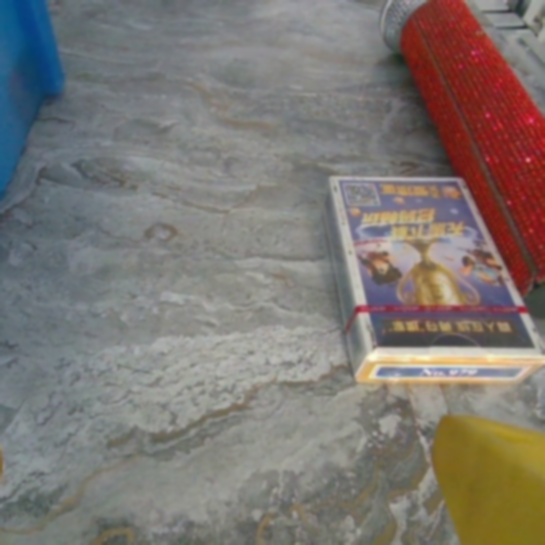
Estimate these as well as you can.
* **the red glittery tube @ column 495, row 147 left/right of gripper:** right
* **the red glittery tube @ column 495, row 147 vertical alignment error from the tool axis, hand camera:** 1.6in up
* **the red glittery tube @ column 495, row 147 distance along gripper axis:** 4.7in
